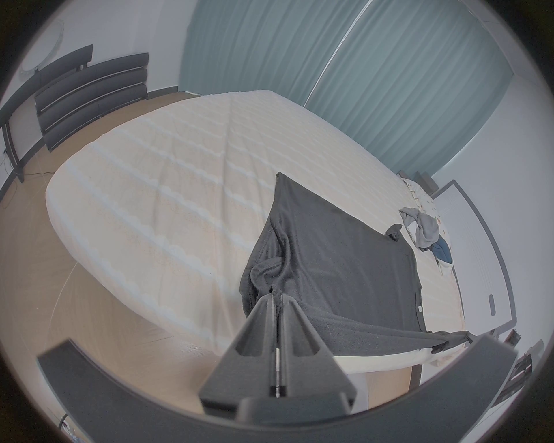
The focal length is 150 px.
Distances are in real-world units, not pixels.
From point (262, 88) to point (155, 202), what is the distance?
169.6 cm

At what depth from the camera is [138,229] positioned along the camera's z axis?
6.68 inches

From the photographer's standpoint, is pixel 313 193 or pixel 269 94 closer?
pixel 313 193

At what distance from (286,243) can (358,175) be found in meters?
0.574

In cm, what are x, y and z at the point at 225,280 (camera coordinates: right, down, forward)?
(-6.8, 8.0, 19.1)

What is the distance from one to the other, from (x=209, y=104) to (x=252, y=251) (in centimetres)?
60.4

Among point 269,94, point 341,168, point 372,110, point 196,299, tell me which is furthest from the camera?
point 372,110

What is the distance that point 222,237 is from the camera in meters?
0.223

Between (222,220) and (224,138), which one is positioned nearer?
(222,220)

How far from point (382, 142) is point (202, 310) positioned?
190.9cm

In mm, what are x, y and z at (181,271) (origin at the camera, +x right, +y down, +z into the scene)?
(-125, 67, 172)

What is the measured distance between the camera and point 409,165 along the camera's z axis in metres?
1.338

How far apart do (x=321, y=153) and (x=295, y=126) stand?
21.3cm

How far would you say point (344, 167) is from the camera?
588 mm

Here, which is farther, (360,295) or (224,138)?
(224,138)

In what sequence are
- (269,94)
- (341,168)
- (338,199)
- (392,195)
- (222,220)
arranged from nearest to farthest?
(222,220), (338,199), (341,168), (392,195), (269,94)

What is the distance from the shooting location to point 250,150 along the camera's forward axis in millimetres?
383

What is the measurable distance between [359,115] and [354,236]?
1494 mm

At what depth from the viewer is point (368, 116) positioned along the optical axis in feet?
3.754

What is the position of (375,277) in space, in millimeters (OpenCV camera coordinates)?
(240, 134, 307)

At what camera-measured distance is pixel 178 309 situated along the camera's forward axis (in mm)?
149

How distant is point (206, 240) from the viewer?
21.1 cm

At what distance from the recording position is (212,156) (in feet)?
1.031
